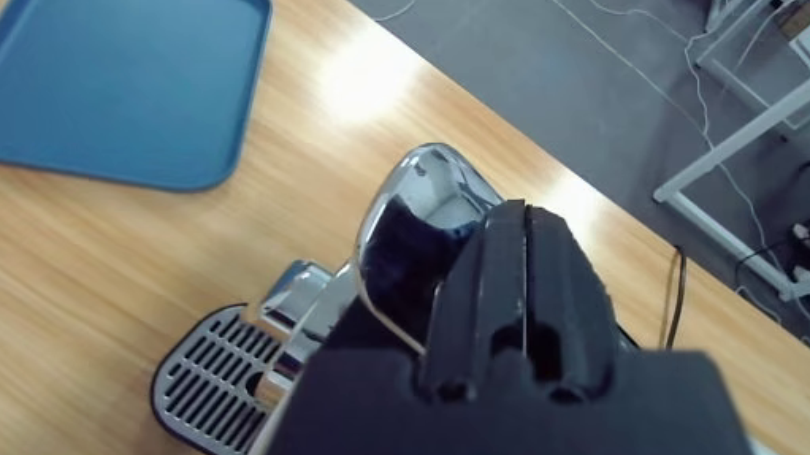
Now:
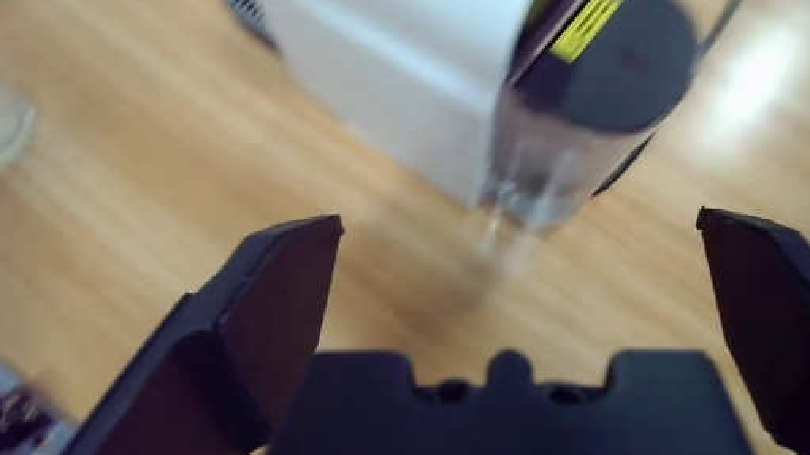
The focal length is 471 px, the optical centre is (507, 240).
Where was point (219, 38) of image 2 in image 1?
[124, 450]
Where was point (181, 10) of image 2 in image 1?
[56, 406]
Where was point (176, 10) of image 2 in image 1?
[48, 407]
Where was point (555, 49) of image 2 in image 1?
out of view
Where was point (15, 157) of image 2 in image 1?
out of view
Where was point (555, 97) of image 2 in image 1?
out of view
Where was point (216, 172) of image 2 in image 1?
out of view
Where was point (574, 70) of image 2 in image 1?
out of view
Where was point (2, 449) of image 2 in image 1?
out of view
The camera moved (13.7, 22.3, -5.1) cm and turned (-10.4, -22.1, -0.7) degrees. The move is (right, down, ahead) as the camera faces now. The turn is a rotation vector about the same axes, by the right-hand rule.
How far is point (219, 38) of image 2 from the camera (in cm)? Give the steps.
Same point in image 1: (124, 450)
Lens distortion: small
Without the rotation = (124, 450) rotated by (10.4, 22.1, 0.7) degrees = (373, 323)
Shift in y = 323 - 38 = 285 px
Pixels from centre = 323 - 240 = 83 px
Depth = (focal length × move down - pixels from centre × move ahead) / shift = (471 × 22.3 - 83 × (-5.1)) / 285 = (10503.3 - (-423.3)) / 285 = 10926.6 / 285 = 38.3 cm
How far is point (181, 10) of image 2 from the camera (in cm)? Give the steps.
Same point in image 1: (56, 406)
Lens distortion: too large to triangulate
Depth ≈ 38.2 cm
